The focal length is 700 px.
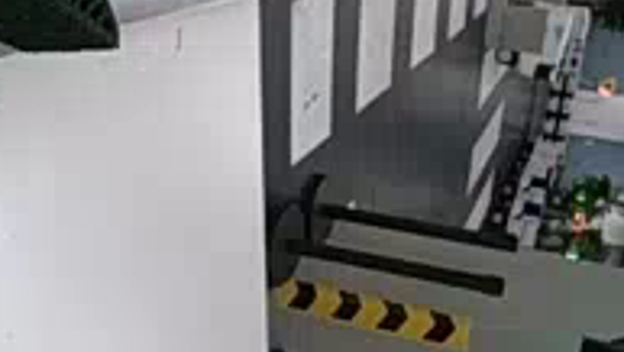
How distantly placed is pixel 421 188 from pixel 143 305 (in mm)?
4659

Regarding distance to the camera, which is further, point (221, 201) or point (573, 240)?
point (573, 240)

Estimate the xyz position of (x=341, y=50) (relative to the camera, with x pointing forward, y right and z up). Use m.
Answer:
(3.080, 0.132, 0.534)

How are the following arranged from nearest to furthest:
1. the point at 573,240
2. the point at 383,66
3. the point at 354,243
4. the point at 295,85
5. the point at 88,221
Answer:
the point at 88,221
the point at 295,85
the point at 354,243
the point at 383,66
the point at 573,240

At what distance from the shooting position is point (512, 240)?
287.9 centimetres

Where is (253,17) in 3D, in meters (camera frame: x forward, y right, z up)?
(0.697, -0.054, 0.150)

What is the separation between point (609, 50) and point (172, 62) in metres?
14.855

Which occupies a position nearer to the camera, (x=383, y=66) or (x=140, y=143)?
(x=140, y=143)

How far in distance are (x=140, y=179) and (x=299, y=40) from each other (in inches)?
84.75

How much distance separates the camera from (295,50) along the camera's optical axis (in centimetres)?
265.5

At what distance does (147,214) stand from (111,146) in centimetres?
7.5

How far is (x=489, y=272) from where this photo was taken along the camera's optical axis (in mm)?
3007

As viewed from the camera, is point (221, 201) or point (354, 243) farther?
point (354, 243)

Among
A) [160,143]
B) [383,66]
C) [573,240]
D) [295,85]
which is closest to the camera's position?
[160,143]

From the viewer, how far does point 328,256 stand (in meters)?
2.683

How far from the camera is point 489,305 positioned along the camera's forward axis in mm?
2768

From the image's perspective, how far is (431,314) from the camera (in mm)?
2617

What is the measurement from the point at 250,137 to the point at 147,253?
7.50 inches

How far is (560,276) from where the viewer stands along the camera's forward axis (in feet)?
9.658

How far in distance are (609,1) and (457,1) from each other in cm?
1003.9

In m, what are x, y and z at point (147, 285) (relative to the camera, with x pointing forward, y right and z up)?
(0.596, -0.137, -0.093)

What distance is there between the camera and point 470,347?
102.69 inches

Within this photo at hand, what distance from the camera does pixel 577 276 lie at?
2943 millimetres
